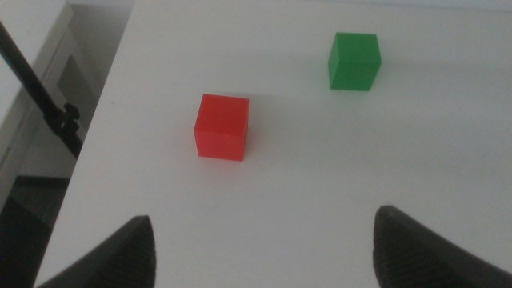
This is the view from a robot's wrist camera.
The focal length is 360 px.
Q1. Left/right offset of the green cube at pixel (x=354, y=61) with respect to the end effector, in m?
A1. 0.114 m right

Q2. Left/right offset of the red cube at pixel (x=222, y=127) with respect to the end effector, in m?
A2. 0.038 m left

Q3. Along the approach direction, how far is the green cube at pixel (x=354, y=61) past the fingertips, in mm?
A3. 336 mm

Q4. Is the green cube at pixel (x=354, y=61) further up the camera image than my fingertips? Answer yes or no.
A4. yes

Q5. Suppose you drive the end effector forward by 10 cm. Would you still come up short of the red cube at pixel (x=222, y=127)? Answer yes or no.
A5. yes

